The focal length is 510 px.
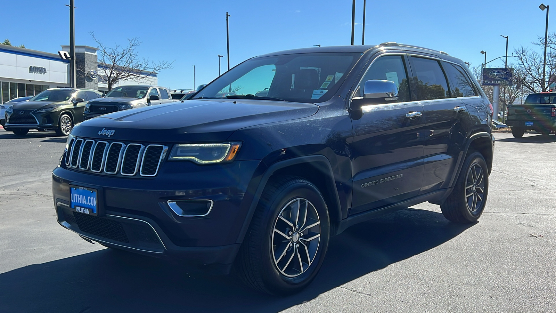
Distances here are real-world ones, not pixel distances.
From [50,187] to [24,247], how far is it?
120 inches

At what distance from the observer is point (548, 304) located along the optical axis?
3.47 metres

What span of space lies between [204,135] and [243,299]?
47.6 inches

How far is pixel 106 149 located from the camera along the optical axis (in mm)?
3309

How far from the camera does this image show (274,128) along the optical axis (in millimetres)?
3365

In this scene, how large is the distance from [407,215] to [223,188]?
3.78 meters

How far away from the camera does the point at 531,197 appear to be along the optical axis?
7340mm

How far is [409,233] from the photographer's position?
5.38m

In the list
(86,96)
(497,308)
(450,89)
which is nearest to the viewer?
(497,308)

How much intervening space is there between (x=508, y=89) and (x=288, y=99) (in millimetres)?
48461

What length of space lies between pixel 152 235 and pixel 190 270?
3.53ft

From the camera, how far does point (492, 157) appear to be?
6.07 metres

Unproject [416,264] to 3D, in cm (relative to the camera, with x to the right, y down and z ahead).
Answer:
(118, 92, 431)

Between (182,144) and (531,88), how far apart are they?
37.7 meters

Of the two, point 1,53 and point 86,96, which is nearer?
point 86,96

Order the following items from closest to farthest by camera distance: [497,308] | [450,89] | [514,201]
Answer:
[497,308] < [450,89] < [514,201]

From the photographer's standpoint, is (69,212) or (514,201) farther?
(514,201)

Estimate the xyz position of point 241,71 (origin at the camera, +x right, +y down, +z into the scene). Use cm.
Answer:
(-36, -84, 500)

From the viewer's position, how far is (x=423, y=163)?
4.69 metres

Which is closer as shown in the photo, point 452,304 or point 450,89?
point 452,304

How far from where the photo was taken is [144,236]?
313cm

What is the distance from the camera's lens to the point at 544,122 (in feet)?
63.6

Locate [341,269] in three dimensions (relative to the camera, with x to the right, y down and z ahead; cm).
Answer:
(52, 93, 416)
